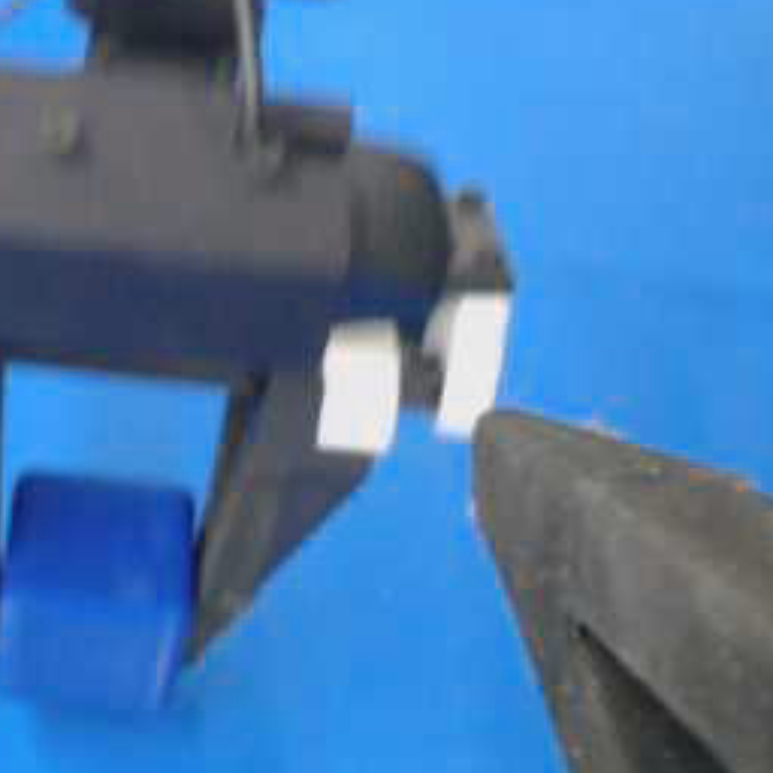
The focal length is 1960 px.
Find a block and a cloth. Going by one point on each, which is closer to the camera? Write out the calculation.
Block: at (92, 590), depth ~ 38.2 cm
Cloth: at (753, 167), depth ~ 63.3 cm
Comparison: 38.2 < 63.3
Closer: block
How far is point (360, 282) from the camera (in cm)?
30.4
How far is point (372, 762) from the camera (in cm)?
45.4
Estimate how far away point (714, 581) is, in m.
0.108
